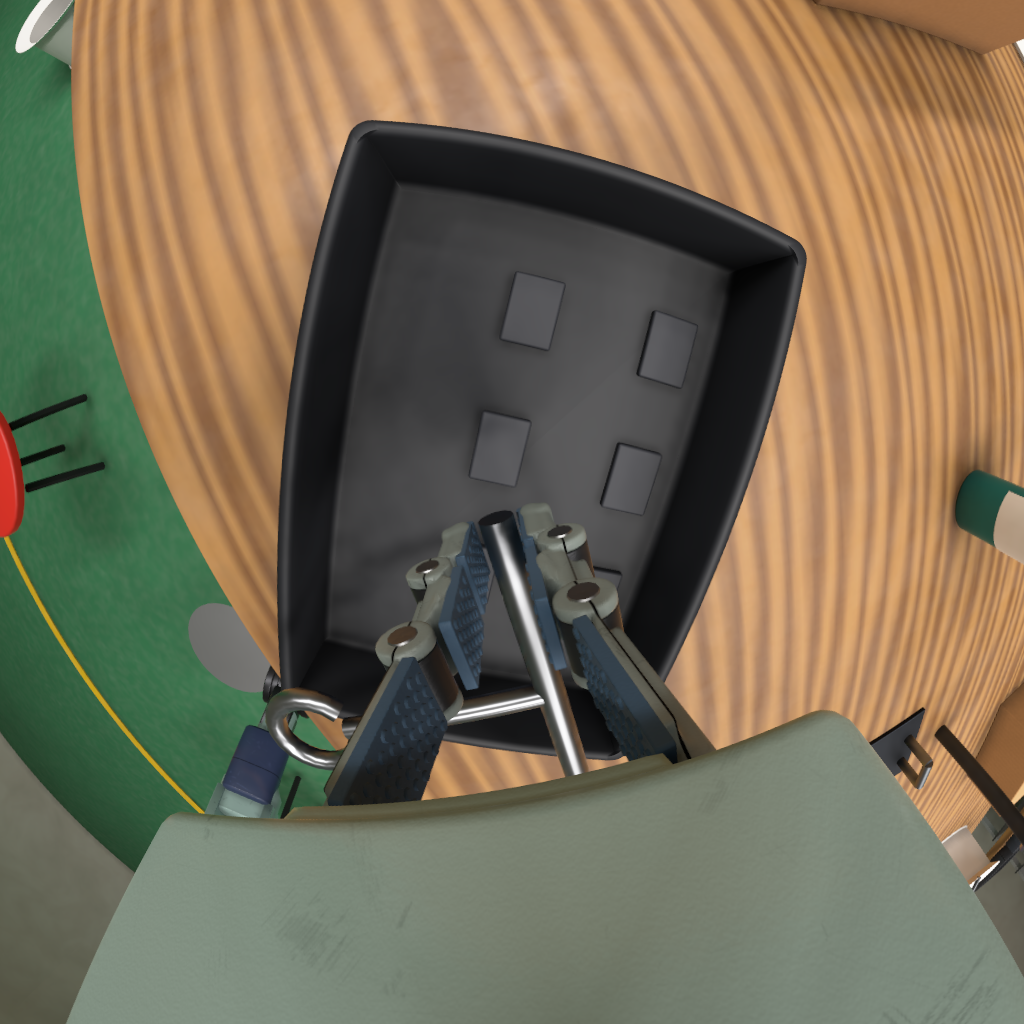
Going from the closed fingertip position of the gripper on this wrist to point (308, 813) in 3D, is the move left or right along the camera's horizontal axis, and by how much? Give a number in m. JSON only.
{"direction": "left", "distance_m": 0.025}

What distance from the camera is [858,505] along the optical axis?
32.4 cm

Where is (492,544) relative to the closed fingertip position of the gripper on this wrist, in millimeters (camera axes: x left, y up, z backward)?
(4, 6, -3)

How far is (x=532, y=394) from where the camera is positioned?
0.941ft

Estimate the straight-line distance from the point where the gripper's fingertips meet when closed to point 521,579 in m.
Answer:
0.01

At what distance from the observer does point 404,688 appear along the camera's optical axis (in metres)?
0.10

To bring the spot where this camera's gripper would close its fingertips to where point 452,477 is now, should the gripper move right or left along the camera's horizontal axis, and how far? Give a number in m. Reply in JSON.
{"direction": "left", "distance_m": 0.036}

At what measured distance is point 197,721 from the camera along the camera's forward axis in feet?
4.61

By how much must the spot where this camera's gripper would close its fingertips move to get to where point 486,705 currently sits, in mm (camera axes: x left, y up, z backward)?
(9, -71, -32)

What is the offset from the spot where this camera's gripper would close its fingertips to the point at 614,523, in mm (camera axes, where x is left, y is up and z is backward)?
(-75, 11, -148)

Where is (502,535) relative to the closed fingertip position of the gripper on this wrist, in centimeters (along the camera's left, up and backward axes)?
(0.0, 1.0, -0.1)

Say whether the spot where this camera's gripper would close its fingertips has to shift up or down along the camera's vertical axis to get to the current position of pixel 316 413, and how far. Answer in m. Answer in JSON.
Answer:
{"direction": "up", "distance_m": 0.072}

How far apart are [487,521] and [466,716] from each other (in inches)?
3.80

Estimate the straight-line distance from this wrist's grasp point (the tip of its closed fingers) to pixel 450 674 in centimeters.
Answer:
5.9

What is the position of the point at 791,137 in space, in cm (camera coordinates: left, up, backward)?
(-21.2, 28.4, -22.3)

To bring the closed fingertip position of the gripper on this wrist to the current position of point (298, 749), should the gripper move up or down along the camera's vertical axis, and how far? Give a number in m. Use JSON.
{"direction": "down", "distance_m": 0.112}

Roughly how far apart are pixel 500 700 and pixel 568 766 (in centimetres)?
5.9

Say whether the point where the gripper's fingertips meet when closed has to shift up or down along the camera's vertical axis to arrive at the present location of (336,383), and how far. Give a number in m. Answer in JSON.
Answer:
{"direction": "up", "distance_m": 0.095}

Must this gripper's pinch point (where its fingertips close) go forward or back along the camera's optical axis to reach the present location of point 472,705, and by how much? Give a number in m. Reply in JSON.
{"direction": "forward", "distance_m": 0.033}

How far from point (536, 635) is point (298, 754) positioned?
155mm
